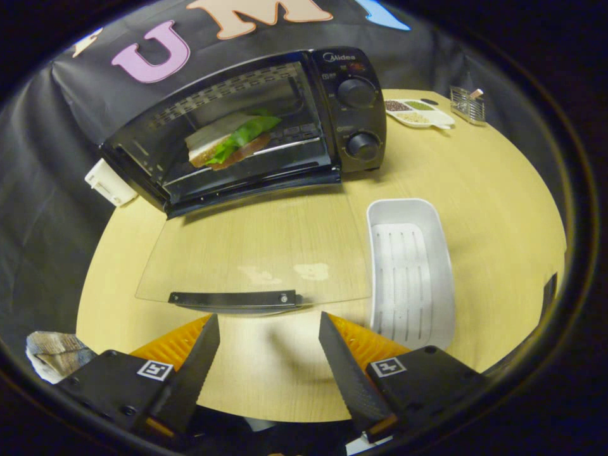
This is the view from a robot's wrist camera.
What's the depth of the point at [291, 263] in this frame?
Answer: approximately 21.5 cm
Does the point at [181, 150] lie farther from the camera than the black toaster oven @ [248, 126]? Yes or no?
Answer: yes
Report the depth value at the point at [212, 348].
Answer: approximately 10.2 cm
Please report the distance between the lens and the point at [168, 197].
Answer: approximately 27.1 cm
I want to know how far the point at [345, 382] is from the camera.
Answer: approximately 7.1 cm
Distance of the point at [386, 258] from the lens?
Answer: approximately 19.2 cm
distance camera the point at [337, 116]
Answer: approximately 18.0 cm
Estimate the true distance between the point at [345, 382] and the point at [291, 263].
Answer: approximately 15.4 cm
